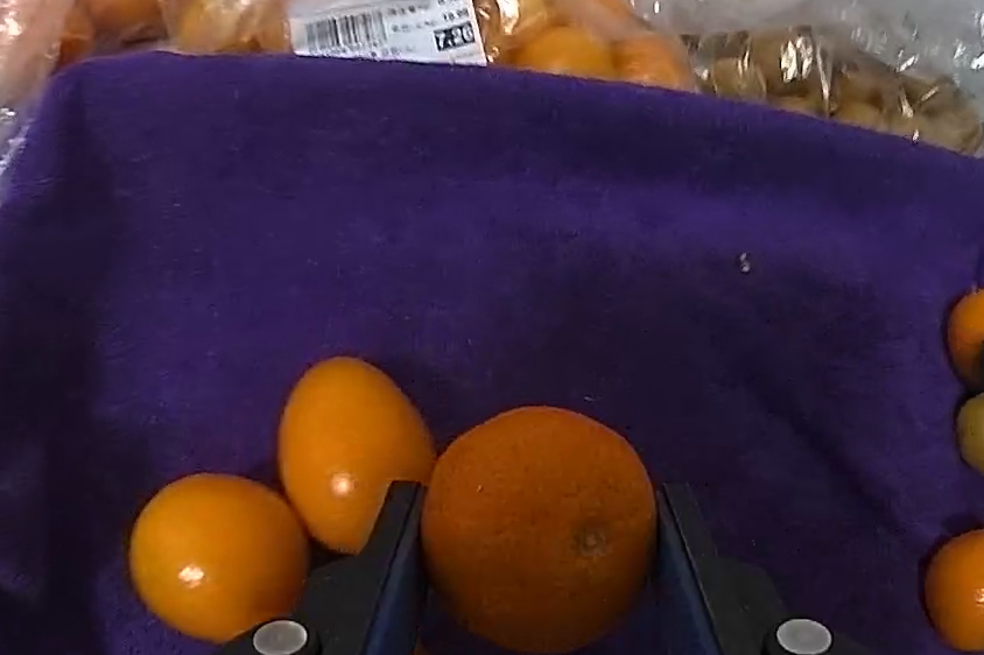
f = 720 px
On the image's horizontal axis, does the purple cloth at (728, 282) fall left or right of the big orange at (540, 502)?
right
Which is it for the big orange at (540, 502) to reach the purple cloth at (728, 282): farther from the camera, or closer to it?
farther
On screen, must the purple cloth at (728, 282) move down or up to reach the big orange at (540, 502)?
down
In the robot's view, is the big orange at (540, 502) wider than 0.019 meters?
yes
